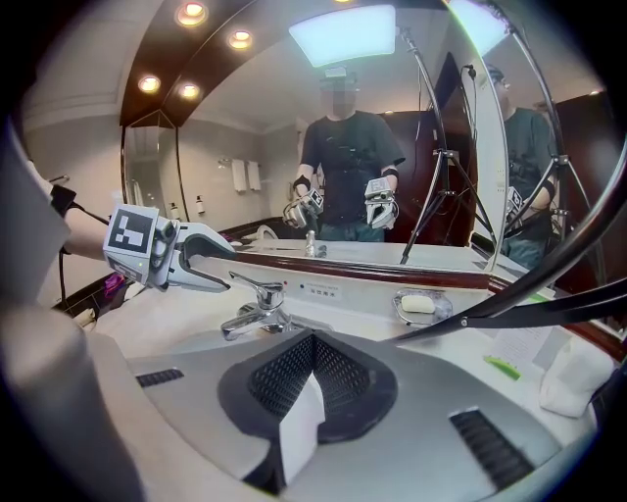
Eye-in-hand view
- What distance separates the soap bar at column 423, row 306 from the camera?
a) 0.13 m b) 0.21 m
- b)
- If you measured straight from the faucet at column 259, row 309 to the soap bar at column 423, row 306 with a ruler, what would you get?
a) 0.20 m b) 0.31 m
- b)
- What's nearer the camera in this picture, the faucet at column 259, row 309 or point column 268, row 248?
a) the faucet at column 259, row 309 b) point column 268, row 248
- a)
- Distance from point column 276, row 290 to point column 428, row 276?
a) 0.46 m b) 0.30 m c) 0.19 m
- b)
- Roughly how far is point column 254, row 292 from point column 324, row 176 in the actual scene?
a) 1.25 m b) 0.75 m c) 3.51 m d) 2.09 m
- b)
- Which has more distance from the camera: point column 243, row 174 or point column 276, row 290?
a) point column 276, row 290 b) point column 243, row 174
- b)
- Estimate depth: point column 220, row 210.
a) 1.36 m b) 2.28 m
- a)
